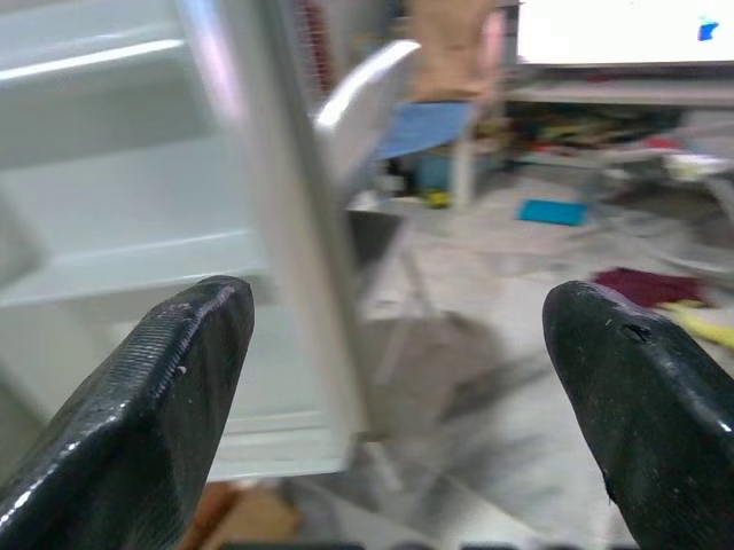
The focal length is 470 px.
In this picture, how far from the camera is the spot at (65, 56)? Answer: About 35.6 centimetres from the camera.
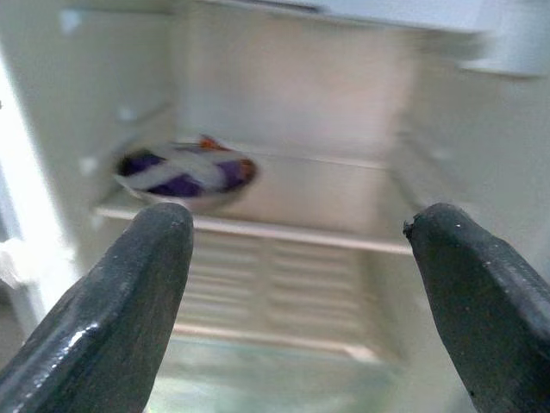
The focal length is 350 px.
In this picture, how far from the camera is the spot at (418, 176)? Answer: About 46.8 centimetres from the camera.
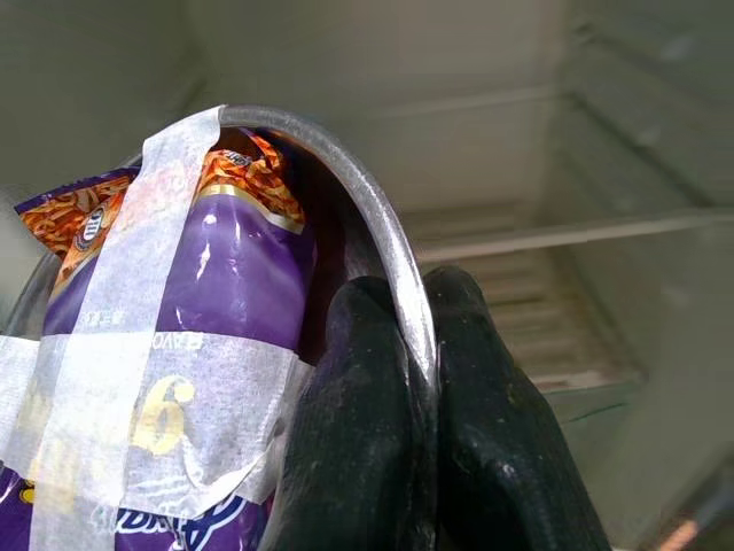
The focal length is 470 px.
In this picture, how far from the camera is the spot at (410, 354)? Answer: About 7.2 centimetres from the camera.
